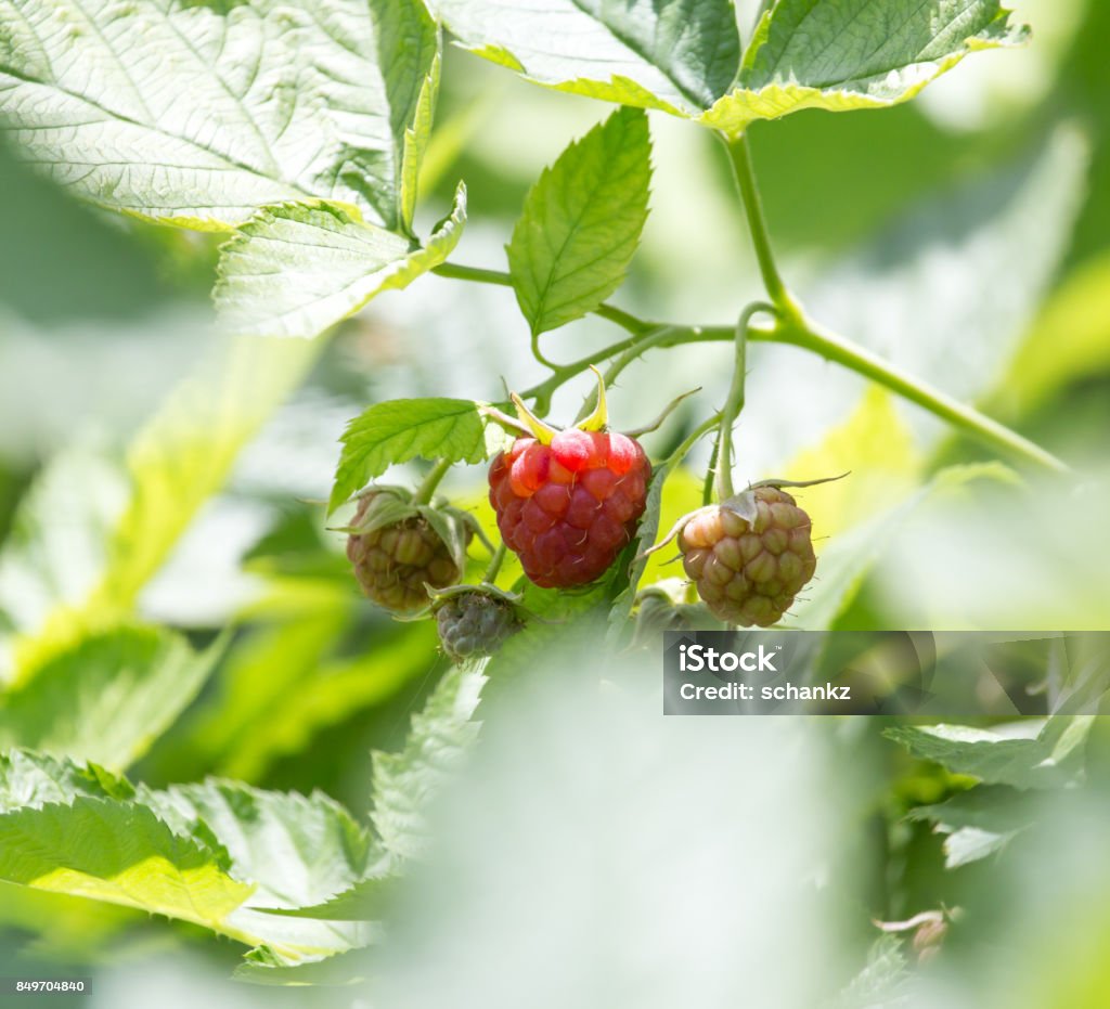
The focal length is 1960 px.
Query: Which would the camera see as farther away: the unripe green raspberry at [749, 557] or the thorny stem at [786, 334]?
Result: The thorny stem is the more distant one.
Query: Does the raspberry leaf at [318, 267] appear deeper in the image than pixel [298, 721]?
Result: no
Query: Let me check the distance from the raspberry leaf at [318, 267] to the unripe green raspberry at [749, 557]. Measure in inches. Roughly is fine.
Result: 2 in or so.
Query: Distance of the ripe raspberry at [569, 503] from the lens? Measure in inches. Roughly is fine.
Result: About 9 in.
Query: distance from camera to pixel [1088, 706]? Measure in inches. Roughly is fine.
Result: Roughly 9 in.
